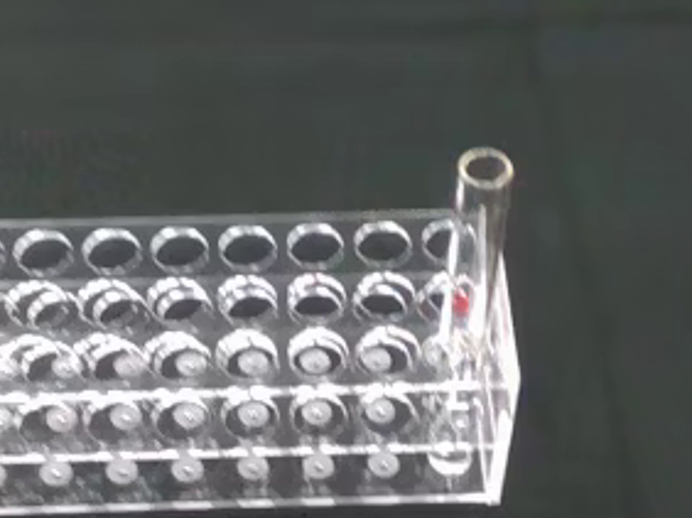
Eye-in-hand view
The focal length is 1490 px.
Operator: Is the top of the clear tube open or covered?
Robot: The top of the tube is open.
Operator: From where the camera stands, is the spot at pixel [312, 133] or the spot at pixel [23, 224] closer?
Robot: the spot at pixel [23, 224]
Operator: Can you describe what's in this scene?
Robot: A clear plastic rack with rows of holes sits against a dark background, running off the left side of the photo. A single clear tube stands in it near the right end, and there is a small red spot by the tube.
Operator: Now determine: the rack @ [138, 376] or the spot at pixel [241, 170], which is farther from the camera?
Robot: the spot at pixel [241, 170]
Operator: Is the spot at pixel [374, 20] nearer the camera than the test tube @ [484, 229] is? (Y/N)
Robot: N
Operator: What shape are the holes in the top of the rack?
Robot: The holes are round.
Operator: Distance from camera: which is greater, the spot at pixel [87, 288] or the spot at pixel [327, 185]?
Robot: the spot at pixel [327, 185]
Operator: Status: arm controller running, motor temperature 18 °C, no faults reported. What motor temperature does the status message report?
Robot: 18 °C
